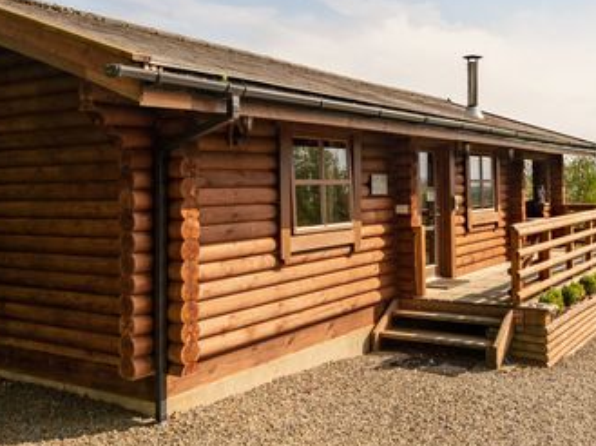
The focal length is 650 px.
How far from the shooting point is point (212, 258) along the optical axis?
7.22 metres

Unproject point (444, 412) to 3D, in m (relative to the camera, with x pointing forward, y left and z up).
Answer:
(7.06, -1.62, -2.03)

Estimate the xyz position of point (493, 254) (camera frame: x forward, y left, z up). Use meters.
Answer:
(13.69, -4.27, -0.67)

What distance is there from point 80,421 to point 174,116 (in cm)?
323

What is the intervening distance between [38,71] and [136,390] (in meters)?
3.75

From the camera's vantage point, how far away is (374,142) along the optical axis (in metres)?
9.65

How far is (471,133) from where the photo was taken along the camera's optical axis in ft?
35.2

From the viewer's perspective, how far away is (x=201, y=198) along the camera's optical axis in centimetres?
712

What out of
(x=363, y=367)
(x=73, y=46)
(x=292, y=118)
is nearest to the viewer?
(x=73, y=46)

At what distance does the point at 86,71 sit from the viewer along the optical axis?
19.5ft

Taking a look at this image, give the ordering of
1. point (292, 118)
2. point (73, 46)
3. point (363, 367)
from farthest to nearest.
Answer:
point (363, 367), point (292, 118), point (73, 46)

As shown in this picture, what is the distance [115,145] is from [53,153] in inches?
41.2

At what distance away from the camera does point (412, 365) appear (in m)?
8.89

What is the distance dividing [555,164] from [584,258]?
502cm

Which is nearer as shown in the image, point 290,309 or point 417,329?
point 290,309

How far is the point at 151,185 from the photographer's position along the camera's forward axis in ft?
22.4

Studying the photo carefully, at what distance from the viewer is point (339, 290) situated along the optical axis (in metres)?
9.08

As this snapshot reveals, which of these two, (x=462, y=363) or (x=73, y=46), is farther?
(x=462, y=363)

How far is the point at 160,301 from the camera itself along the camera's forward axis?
268 inches

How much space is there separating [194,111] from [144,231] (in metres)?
1.29

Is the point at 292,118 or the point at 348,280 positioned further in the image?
the point at 348,280

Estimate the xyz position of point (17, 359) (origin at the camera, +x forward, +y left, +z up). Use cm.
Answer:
(854, 327, -158)

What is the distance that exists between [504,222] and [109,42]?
10498 millimetres
